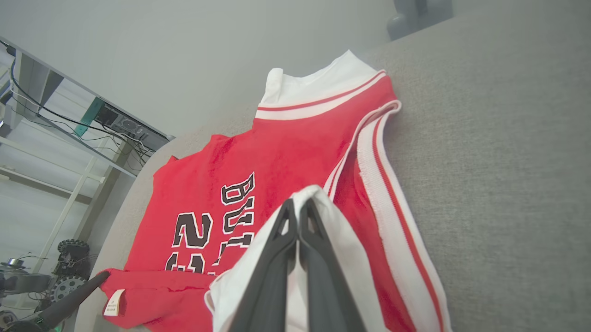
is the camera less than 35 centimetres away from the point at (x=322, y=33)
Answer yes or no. No.
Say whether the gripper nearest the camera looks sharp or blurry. blurry
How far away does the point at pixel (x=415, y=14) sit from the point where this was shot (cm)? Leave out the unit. 42.1
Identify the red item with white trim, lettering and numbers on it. a sports jersey
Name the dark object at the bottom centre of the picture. gripper fingers
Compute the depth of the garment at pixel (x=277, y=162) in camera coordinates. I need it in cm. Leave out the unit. 21.2
